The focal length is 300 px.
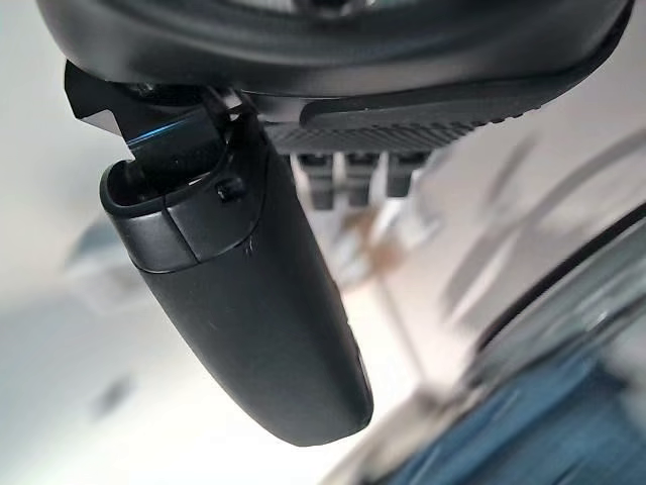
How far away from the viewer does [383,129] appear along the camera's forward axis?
0.077 meters

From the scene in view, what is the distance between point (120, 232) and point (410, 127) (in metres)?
0.072

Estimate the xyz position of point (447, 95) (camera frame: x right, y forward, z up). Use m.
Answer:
(0.026, 0.063, 0.032)

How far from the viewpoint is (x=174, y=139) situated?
0.197ft

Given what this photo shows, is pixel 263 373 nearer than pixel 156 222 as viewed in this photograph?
No

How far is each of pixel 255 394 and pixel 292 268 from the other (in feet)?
0.149

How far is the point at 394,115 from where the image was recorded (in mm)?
67

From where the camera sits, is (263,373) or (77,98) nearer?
(77,98)

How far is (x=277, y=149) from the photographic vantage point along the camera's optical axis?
0.261ft

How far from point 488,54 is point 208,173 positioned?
0.057m

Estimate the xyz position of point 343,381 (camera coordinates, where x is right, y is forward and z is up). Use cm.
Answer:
(0.7, 9.7, -4.1)

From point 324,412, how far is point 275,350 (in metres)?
0.033

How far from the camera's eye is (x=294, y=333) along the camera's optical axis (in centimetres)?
8.1

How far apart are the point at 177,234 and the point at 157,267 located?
1.1cm

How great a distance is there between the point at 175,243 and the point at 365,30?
2.06 inches

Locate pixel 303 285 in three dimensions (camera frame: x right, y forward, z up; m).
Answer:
(-0.005, 0.078, -0.008)

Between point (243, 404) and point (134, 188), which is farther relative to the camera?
point (243, 404)

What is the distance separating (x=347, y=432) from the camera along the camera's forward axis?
10.8 centimetres

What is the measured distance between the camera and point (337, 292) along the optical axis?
0.337ft

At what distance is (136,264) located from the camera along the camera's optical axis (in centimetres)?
7.4

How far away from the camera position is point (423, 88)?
6.0cm
